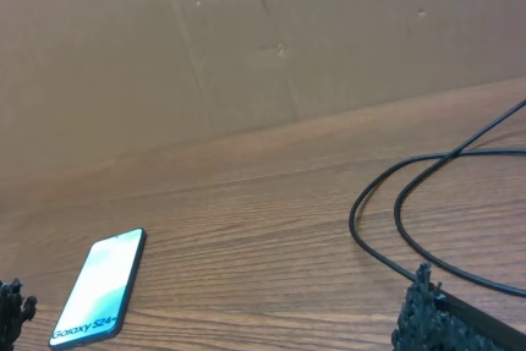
remaining fingertip advance to the phone near (89, 323) (centimeters)	20.7
claw alignment to the phone near (89, 323) (centimeters; positive means right and down)	[-12.0, +23.6]
